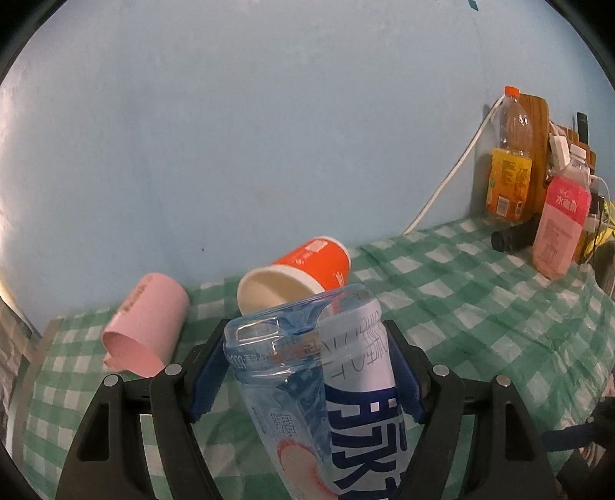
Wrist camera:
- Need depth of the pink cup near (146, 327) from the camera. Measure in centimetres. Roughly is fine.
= 17
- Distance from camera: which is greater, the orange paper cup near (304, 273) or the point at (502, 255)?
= point at (502, 255)
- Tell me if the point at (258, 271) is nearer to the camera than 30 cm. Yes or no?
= Yes.
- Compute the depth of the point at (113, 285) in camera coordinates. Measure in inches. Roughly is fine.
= 11
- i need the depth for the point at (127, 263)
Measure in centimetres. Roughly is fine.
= 27
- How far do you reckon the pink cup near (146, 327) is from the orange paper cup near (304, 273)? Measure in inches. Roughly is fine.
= 6
